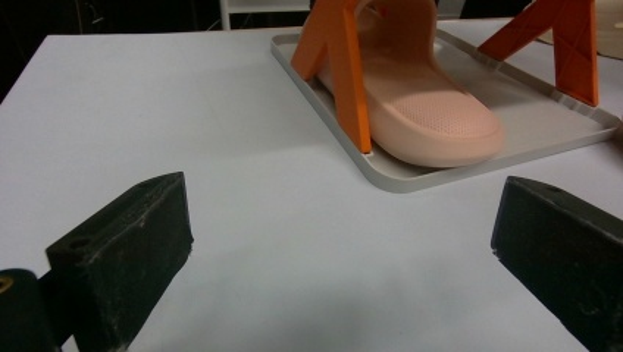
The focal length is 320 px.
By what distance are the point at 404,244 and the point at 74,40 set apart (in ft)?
1.285

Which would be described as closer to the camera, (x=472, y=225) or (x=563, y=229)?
(x=563, y=229)

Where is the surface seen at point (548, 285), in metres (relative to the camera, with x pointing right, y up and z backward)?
(0.057, -0.026, -0.076)

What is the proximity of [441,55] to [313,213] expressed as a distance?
298 millimetres

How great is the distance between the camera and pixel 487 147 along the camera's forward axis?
197mm

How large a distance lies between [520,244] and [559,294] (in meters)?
0.014

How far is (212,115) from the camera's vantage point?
0.253 metres

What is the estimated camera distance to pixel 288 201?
0.189 metres

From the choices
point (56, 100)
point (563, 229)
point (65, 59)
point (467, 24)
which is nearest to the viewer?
point (563, 229)

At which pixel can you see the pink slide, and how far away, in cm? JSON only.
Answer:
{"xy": [422, 103], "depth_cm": 21.0}

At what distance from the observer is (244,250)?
0.534ft

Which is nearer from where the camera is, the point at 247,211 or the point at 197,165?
the point at 247,211

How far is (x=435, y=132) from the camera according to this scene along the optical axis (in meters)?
0.191

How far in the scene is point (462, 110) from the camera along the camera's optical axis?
0.686ft

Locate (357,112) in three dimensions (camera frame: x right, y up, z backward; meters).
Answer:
(0.029, 0.041, -0.203)

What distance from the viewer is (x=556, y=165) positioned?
23.5cm

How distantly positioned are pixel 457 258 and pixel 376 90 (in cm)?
12.2

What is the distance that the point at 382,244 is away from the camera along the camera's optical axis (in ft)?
0.561
